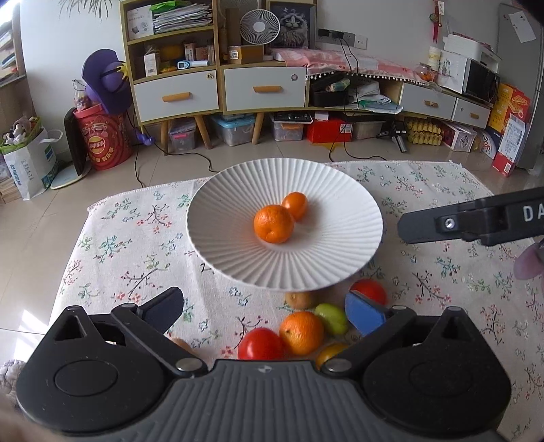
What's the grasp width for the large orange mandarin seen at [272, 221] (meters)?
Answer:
0.04 m
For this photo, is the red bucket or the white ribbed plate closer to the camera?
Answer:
The white ribbed plate
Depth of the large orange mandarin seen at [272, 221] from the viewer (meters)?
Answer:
0.25 m
